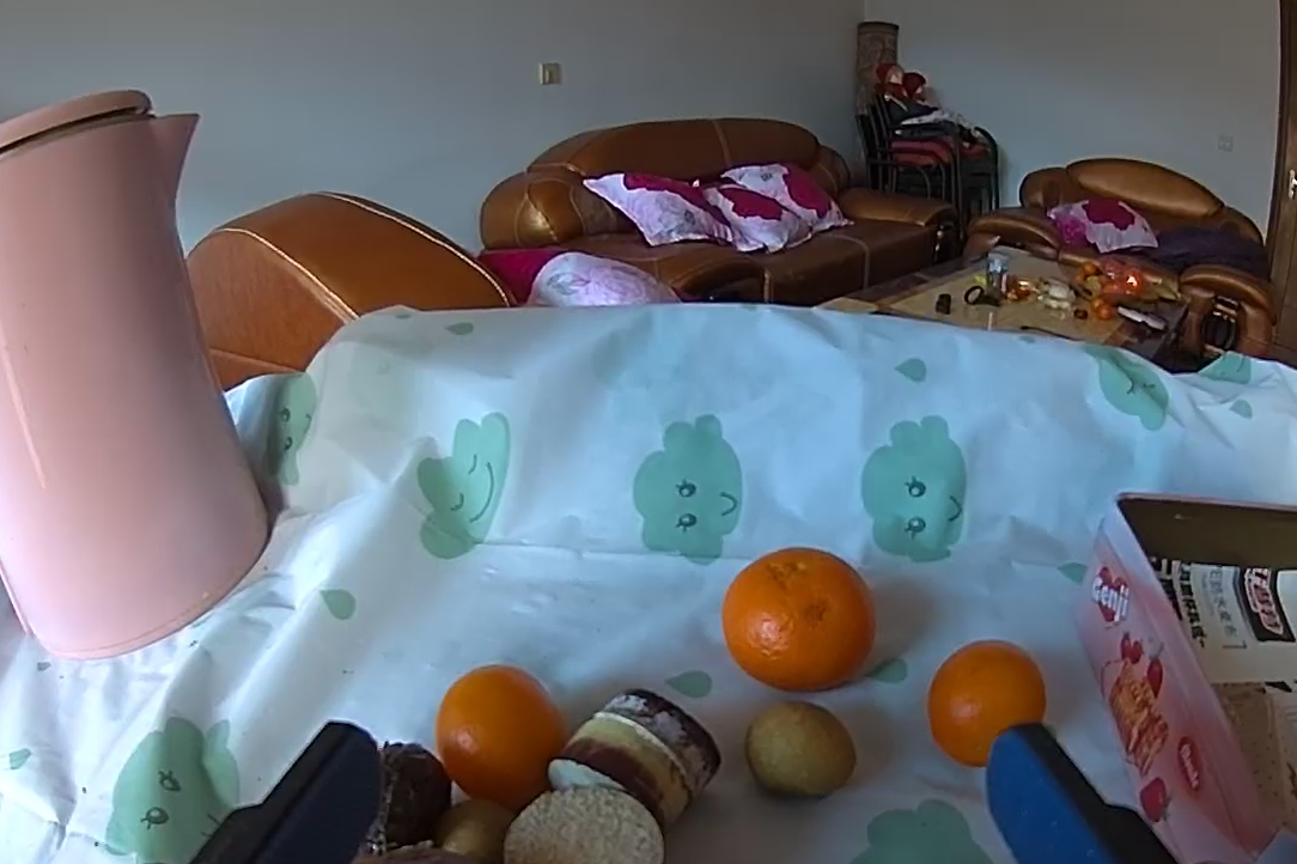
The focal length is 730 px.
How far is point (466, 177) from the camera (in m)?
2.373
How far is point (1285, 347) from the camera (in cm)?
301.7
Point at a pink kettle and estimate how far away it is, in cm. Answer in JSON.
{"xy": [127, 504], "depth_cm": 22.8}
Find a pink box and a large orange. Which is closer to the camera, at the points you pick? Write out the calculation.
Pink box: pixel (1197, 790), depth ≈ 13.8 cm
Large orange: pixel (798, 612), depth ≈ 20.6 cm
Comparison: 13.8 < 20.6
Answer: pink box
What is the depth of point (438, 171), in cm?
228.1
